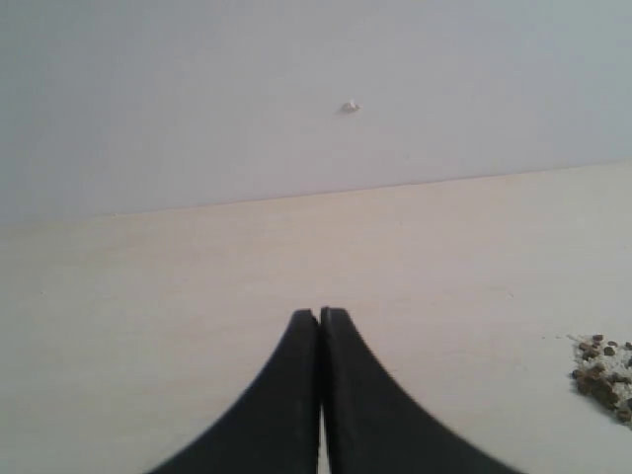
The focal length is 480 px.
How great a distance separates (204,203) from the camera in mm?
715

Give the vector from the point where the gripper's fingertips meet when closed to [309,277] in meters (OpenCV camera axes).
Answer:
(-0.007, 0.036, 0.407)

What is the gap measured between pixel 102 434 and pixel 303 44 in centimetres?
47.9

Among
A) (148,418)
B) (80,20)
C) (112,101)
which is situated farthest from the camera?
(112,101)

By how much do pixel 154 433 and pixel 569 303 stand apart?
0.38 metres

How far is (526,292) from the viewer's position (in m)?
0.48

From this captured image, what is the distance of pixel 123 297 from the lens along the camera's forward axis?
1.697ft

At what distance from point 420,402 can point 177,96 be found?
1.554 feet

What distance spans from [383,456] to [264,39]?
0.61 meters

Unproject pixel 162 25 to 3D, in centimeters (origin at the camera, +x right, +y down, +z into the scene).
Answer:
(-18.3, -22.9, 59.0)

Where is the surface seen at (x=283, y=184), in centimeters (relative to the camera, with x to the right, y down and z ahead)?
(-4.5, -4.6, 71.4)

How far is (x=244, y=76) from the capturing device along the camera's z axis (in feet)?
2.07

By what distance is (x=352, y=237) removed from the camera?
0.60m

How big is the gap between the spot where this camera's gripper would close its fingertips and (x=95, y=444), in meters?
0.31

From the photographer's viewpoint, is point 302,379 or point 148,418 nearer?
point 302,379

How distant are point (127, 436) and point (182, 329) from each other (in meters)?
0.12

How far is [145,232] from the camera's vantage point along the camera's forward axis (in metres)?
0.65

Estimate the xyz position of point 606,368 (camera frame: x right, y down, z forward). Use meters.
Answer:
(0.229, 0.120, 0.385)

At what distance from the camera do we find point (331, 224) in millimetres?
637

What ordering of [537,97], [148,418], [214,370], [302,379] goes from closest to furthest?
[302,379] < [148,418] < [214,370] < [537,97]

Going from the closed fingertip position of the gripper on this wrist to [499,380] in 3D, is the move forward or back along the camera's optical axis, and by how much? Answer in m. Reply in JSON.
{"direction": "forward", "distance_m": 0.263}

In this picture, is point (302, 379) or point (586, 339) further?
point (586, 339)

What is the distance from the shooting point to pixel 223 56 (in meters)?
0.62

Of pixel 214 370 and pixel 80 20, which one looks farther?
pixel 80 20

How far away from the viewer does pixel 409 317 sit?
457 mm

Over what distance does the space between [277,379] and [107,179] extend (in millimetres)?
665

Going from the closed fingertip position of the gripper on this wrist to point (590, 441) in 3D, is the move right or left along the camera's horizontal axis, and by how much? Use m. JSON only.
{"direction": "right", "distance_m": 0.183}
